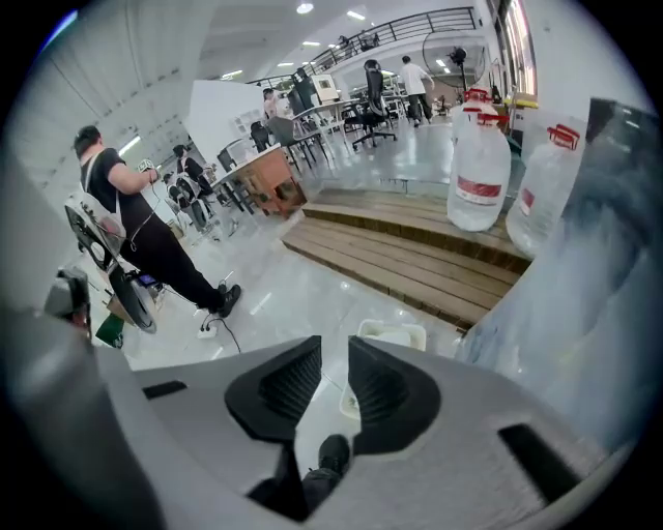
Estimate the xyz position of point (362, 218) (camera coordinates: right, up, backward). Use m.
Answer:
(0.202, 0.279, -1.021)

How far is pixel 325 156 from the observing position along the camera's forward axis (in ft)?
6.921

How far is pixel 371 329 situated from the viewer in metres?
0.622

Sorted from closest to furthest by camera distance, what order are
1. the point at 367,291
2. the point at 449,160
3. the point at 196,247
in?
the point at 367,291 → the point at 449,160 → the point at 196,247

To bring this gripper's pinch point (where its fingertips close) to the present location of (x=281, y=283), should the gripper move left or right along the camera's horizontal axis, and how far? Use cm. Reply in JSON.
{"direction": "left", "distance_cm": 38.1}

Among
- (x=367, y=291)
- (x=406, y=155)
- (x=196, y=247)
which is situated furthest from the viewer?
(x=196, y=247)

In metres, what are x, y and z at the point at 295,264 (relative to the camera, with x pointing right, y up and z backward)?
(-0.292, -0.034, -1.234)

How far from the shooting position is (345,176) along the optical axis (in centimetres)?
140.5

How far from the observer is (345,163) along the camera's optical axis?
5.730ft

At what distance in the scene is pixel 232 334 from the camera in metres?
0.952

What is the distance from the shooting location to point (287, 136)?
167.5 centimetres

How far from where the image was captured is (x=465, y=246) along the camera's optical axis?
63.7cm

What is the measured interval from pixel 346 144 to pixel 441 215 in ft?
8.771

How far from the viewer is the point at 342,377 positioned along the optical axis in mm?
612

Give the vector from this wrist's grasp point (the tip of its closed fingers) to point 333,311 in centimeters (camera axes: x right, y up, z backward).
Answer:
(1.3, -23.6, -75.1)

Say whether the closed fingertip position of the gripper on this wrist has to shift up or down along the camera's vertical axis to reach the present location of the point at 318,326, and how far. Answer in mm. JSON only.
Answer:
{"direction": "down", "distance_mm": 315}

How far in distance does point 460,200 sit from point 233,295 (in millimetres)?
1644

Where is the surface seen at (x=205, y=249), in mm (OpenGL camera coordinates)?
(-2298, 186, -2376)

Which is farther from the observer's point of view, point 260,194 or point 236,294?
point 260,194

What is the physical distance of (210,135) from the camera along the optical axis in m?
2.982

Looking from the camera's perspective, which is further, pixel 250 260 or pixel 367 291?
pixel 250 260

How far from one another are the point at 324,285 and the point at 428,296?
1.996ft

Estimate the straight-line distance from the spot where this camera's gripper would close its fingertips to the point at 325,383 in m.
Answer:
0.725

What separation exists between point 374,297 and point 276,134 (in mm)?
2317

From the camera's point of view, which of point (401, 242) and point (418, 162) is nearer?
point (401, 242)

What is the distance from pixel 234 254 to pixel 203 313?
82.3 cm

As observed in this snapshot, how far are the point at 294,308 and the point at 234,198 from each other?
3.148m
